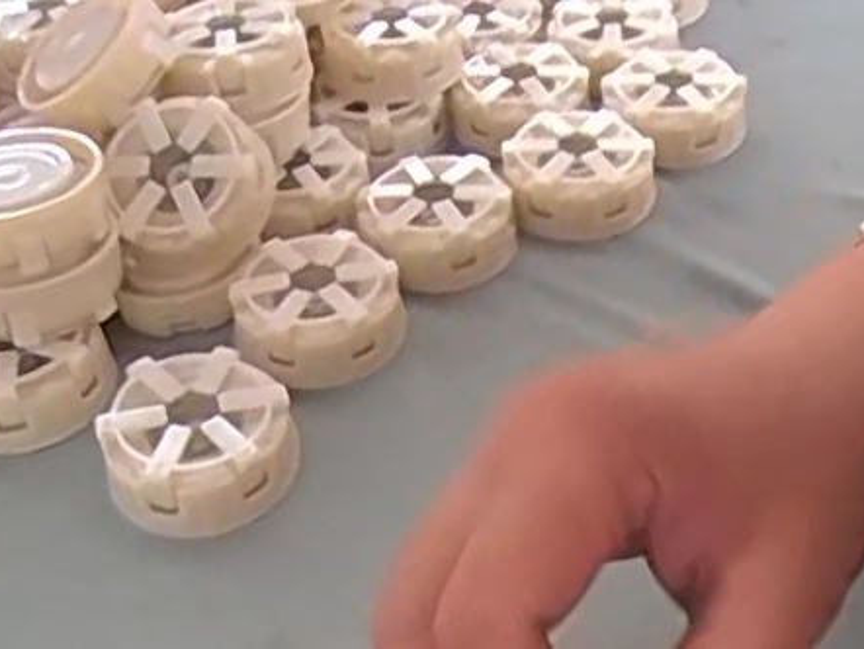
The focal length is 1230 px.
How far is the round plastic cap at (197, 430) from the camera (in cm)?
40.6
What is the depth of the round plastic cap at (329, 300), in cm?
45.8
